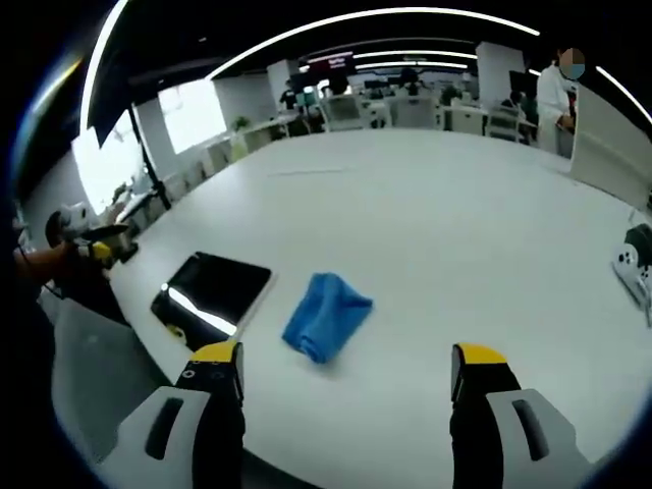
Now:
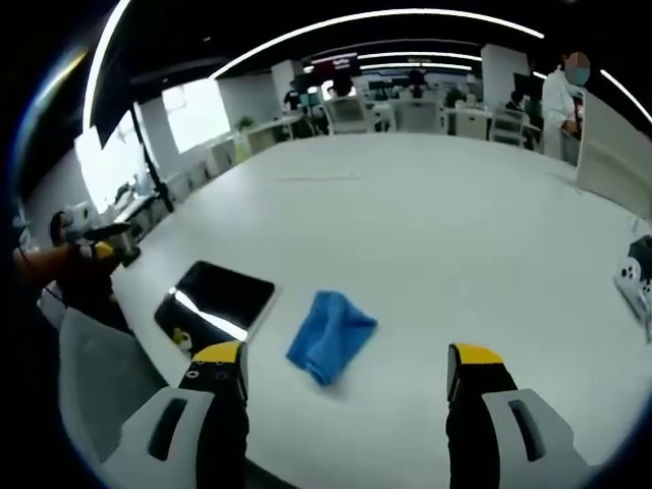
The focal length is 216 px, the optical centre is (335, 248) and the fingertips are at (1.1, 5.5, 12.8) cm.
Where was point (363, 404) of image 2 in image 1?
[360, 384]
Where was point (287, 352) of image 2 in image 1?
[283, 334]
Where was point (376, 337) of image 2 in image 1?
[373, 317]
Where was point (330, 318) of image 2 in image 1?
[326, 299]
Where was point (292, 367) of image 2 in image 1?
[288, 348]
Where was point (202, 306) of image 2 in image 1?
[198, 295]
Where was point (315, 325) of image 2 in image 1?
[310, 306]
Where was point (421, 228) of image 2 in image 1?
[416, 216]
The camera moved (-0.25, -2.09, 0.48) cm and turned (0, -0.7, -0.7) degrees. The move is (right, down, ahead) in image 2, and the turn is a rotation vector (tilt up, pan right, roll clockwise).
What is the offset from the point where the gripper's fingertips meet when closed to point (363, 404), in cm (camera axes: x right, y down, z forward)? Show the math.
Match in image 1: (360, 384)
Lens distortion: too large to triangulate
Depth ≈ 16.0 cm
Right of the camera ≈ 2.6 cm
Down from the camera ≈ 14.5 cm
Offset = (right, down, depth) - fingertips = (2.6, 14.5, 16.0) - (1.1, 5.5, 12.8) = (1.5, 9.0, 3.2) cm
Would closing now pinch that exact spot? no
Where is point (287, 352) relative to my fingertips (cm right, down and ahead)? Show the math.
Match in image 1: (283, 334)
Lens distortion: too large to triangulate
Depth ≈ 20.7 cm
Right of the camera ≈ -5.1 cm
Down from the camera ≈ 11.2 cm
Offset = (right, down, depth) - fingertips = (-5.1, 11.2, 20.7) - (1.1, 5.5, 12.8) = (-6.2, 5.7, 7.9) cm
Would closing now pinch that exact spot? no
